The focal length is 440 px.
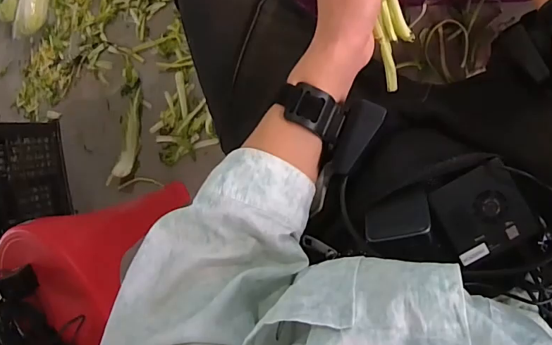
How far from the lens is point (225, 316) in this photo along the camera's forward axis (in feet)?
1.038

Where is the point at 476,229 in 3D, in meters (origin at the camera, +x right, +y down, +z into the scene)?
(0.165, 0.052, 0.338)

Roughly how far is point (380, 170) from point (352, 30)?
0.423 ft

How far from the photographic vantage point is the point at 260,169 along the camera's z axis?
369 millimetres

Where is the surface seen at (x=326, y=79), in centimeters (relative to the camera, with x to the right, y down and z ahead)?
(4.3, -8.1, 37.2)

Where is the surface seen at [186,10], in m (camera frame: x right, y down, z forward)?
(-0.125, -0.199, 0.528)

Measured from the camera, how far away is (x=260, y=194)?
36.2cm

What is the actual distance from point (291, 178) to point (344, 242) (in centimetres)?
7.2

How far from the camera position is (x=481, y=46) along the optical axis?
0.864m

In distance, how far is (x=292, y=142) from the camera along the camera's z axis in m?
0.377

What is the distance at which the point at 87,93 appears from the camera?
4.078 ft

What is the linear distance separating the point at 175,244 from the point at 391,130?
0.230m

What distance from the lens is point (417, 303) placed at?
23.7 cm

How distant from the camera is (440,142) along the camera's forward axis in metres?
0.390

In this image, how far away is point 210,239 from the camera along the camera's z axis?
36.8 centimetres
